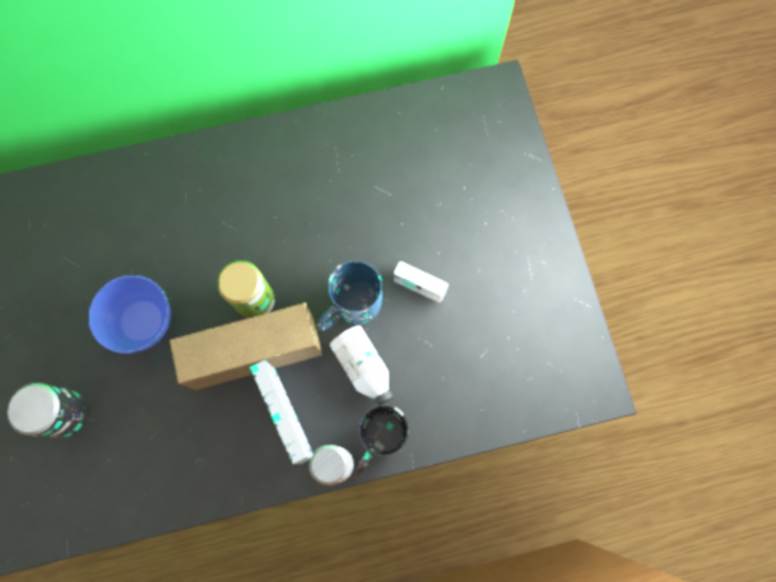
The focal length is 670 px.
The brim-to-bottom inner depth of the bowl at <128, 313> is 5.6 cm.
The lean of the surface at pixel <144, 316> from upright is 90 deg.
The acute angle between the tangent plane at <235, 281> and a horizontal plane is 0 deg.
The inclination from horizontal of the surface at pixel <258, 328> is 0 deg.
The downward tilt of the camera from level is 75 deg.
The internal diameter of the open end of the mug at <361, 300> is 7.9 cm.
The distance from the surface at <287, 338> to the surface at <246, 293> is 9.1 cm.
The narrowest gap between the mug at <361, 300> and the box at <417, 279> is 3.0 cm.
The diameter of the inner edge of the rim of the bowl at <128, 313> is 12.1 cm.
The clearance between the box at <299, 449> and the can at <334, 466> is 1.0 cm.
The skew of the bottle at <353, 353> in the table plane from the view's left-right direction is 58 deg.
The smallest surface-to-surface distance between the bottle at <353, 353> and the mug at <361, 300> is 0.8 cm.
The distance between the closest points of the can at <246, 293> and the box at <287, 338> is 1.8 cm.
